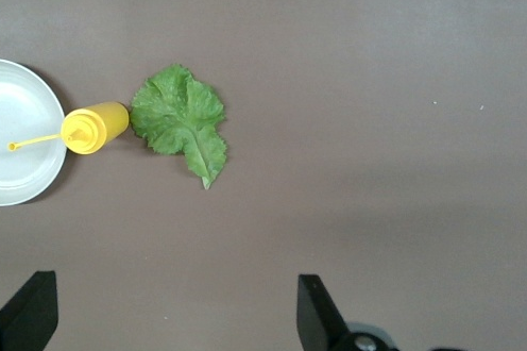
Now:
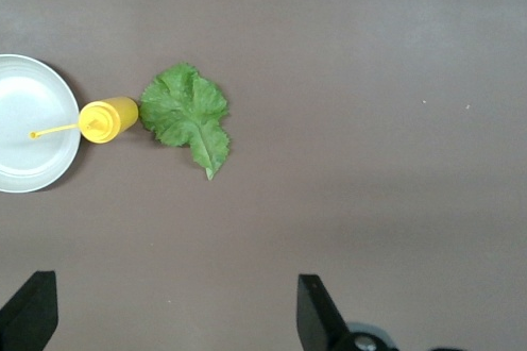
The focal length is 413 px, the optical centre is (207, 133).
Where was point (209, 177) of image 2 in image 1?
[206, 186]
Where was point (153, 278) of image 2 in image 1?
[148, 294]
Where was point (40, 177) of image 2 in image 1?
[26, 188]
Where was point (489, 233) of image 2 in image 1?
[505, 242]
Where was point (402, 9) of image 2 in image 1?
[410, 3]
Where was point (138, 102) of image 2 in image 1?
[129, 107]
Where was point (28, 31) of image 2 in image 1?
[9, 33]
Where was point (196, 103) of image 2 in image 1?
[190, 108]
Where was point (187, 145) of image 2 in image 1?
[181, 152]
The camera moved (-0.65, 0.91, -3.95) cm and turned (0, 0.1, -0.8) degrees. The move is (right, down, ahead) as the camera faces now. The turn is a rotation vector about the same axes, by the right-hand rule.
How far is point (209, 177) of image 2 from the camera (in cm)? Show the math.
Same point in image 1: (206, 186)
Lens distortion: small
Corrected for the turn = (206, 186) rotated by (0, -0.1, 0.8) degrees = (205, 186)
Disparity in y = 186 − 177 = 9 px, too small to triangulate
Depth ≈ 60.9 cm
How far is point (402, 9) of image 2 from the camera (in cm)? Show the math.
Same point in image 1: (410, 3)
Lens distortion: small
Corrected for the turn = (410, 3) rotated by (0, -0.1, 0.8) degrees = (411, 6)
Disparity in x = 411 − 402 = 9 px, too small to triangulate
Depth ≈ 58.2 cm
